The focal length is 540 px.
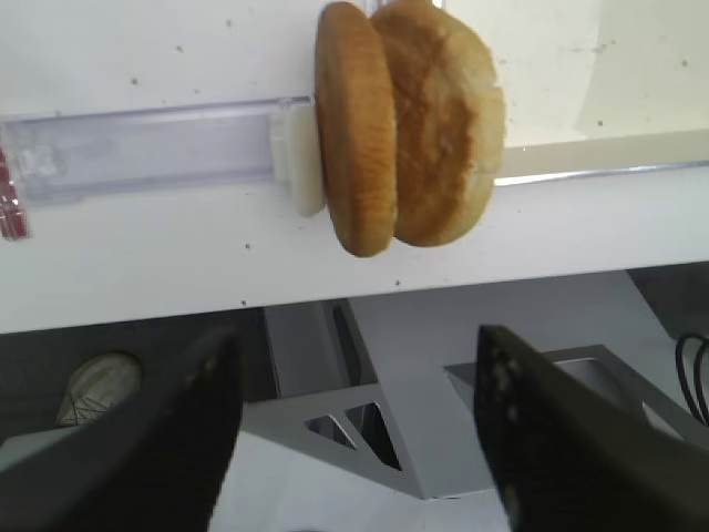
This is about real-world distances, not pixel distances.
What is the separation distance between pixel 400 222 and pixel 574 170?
0.083 meters

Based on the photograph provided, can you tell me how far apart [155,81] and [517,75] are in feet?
0.507

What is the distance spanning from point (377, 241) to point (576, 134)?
0.438 ft

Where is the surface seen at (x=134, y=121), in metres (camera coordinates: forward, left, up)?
(0.230, 0.093, 0.050)

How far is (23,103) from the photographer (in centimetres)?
22.3

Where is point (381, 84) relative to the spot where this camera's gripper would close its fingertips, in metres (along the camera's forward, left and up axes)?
(0.029, -0.006, 0.071)

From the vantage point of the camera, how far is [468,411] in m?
0.480

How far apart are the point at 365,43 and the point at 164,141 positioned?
11.8cm

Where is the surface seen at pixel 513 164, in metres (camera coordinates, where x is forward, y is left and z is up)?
(0.238, -0.069, 0.033)

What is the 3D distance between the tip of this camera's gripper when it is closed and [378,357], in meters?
0.421

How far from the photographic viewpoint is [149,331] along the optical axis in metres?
1.091

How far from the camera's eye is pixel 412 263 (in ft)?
0.884

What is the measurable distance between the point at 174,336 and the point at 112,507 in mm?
1106

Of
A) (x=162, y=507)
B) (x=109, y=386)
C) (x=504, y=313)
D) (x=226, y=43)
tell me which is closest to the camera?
(x=162, y=507)

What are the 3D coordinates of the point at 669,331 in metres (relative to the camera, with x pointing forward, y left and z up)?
(0.545, -0.312, -0.091)

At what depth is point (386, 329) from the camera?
0.561 m

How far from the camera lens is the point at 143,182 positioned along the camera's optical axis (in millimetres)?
239

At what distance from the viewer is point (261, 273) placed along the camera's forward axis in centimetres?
26.2

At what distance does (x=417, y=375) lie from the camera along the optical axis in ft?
1.682

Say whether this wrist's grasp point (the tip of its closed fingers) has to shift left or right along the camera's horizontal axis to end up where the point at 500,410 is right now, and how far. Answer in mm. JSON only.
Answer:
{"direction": "right", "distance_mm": 26}

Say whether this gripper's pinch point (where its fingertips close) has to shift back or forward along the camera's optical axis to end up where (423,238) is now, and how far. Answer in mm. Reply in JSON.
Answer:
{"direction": "forward", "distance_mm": 77}

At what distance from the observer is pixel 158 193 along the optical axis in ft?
0.795

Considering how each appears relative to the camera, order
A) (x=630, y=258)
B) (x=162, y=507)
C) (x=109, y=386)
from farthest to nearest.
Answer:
(x=109, y=386) → (x=630, y=258) → (x=162, y=507)

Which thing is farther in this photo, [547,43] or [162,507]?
[547,43]

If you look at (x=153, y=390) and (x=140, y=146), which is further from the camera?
(x=140, y=146)

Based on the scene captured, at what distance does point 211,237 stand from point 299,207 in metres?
0.075
